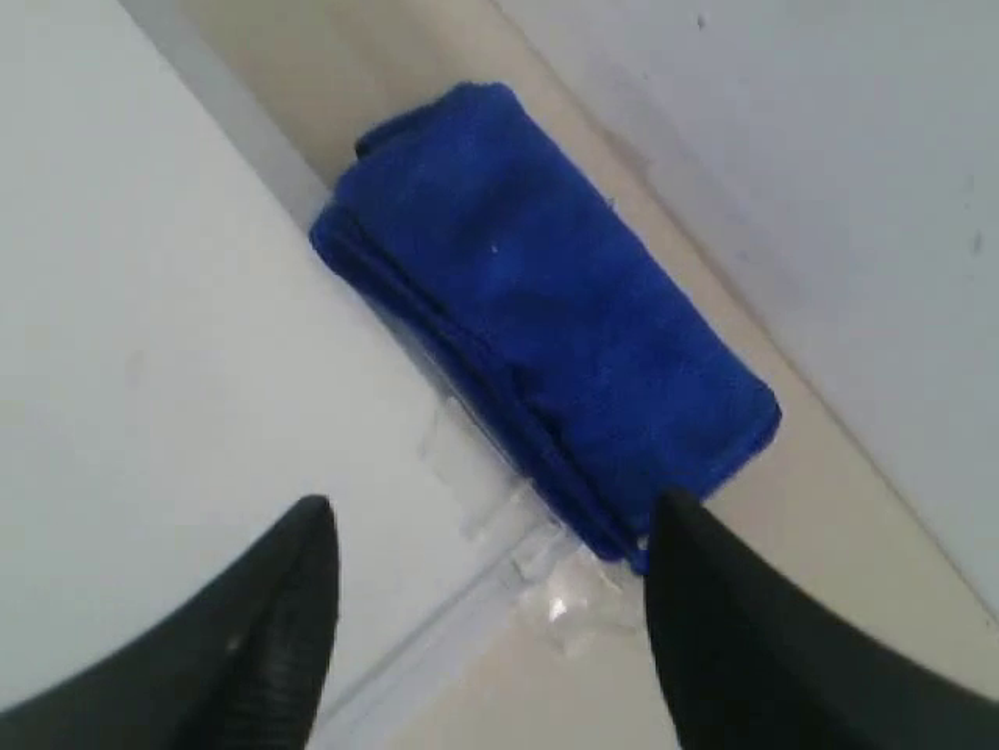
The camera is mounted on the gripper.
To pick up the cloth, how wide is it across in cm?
7.0
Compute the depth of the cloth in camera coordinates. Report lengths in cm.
21.5
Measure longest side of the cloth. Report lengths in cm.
14.3
